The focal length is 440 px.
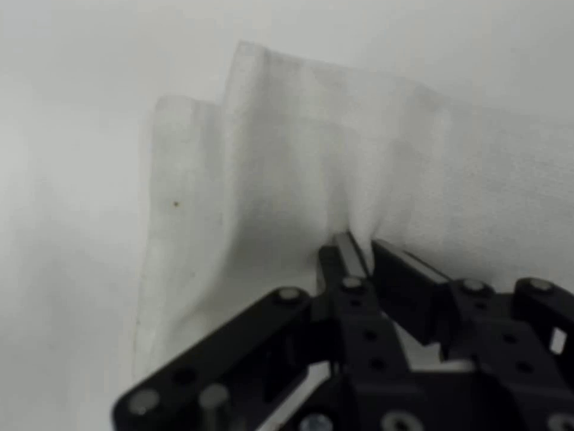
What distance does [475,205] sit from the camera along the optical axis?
16.1 cm

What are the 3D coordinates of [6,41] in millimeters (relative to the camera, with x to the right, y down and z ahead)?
(-133, -83, 208)

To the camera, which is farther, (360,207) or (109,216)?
(109,216)

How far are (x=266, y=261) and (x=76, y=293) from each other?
10.3 cm

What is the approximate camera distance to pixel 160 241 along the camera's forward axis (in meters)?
0.189

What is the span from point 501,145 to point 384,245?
55mm

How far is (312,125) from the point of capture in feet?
0.544

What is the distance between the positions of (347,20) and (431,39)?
3.3 cm

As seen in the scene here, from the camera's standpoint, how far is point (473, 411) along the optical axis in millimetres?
87

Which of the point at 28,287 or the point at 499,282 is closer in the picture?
the point at 499,282

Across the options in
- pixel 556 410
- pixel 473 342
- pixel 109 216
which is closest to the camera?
pixel 556 410

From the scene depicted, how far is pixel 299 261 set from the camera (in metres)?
0.174

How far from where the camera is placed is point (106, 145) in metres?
0.200

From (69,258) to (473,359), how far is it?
186mm

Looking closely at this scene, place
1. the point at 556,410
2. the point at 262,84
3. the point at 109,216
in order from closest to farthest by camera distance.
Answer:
the point at 556,410 → the point at 262,84 → the point at 109,216

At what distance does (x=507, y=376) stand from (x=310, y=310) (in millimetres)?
49

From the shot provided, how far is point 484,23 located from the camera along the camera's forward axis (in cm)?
15.8

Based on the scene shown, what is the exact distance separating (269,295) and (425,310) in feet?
0.146

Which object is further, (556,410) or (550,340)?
(550,340)

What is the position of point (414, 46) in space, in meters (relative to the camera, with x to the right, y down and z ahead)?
(0.047, -0.063, 0.164)

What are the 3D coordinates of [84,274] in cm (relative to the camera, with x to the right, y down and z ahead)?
(-9.7, 2.8, 21.0)

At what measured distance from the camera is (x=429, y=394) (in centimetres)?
9.0

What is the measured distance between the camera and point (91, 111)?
0.200 meters
